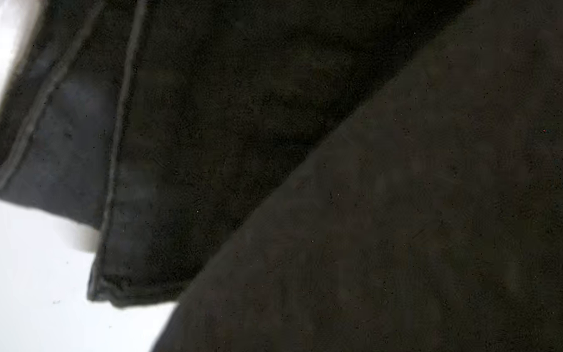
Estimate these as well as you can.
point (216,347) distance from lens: 8.6 centimetres
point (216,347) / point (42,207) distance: 8.1 centimetres
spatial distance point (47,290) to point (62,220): 3.8 centimetres
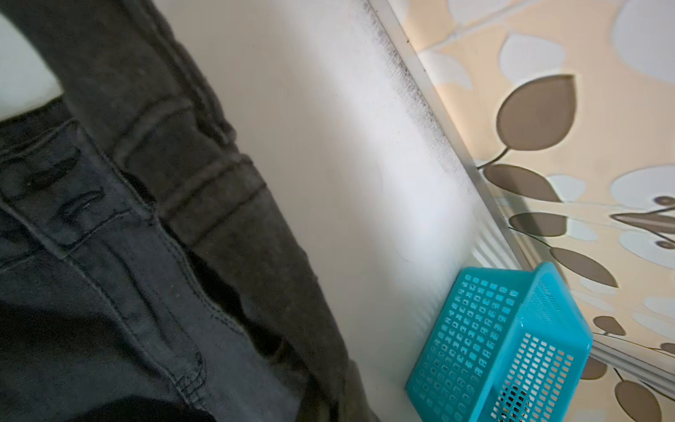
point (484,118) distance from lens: 34.2 centimetres
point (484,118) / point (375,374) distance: 32.4 centimetres
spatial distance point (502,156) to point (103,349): 43.9 centimetres
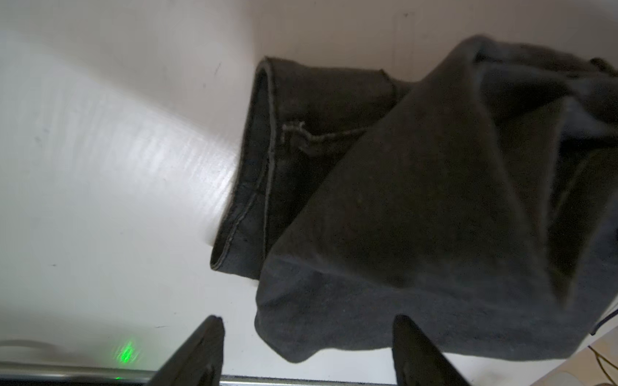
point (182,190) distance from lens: 14.6 centimetres
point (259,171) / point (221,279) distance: 9.5 centimetres
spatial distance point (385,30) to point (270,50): 6.2 centimetres
